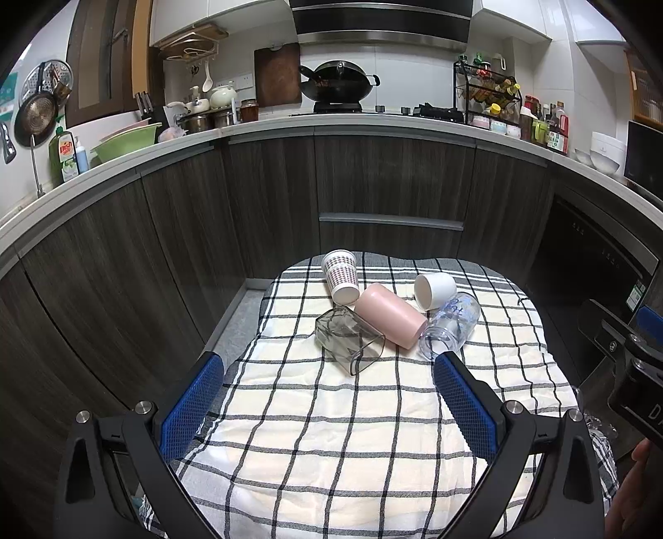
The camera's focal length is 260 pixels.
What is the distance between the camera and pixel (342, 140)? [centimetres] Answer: 80.7 centimetres
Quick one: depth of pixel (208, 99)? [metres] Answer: 1.085 metres
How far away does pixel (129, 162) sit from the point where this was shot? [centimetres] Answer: 43.9 centimetres
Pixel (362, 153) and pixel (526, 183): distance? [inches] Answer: 27.2 inches
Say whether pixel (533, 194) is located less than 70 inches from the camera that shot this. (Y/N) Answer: Y
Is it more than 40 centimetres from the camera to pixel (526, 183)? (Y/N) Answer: Y
